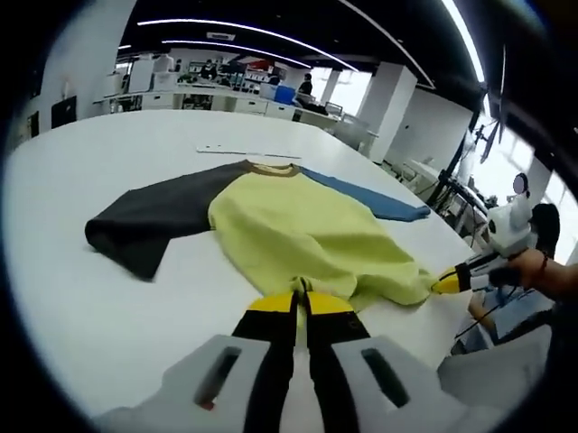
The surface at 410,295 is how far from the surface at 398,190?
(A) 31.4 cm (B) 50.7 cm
B
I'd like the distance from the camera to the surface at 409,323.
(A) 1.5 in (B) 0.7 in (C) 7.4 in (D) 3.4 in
C
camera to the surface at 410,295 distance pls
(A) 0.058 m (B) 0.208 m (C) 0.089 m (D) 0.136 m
B
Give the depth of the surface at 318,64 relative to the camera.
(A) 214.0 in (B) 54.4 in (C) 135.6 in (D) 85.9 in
A
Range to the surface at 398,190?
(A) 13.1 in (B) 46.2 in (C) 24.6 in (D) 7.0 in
C
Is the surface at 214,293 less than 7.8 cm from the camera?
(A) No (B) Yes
A
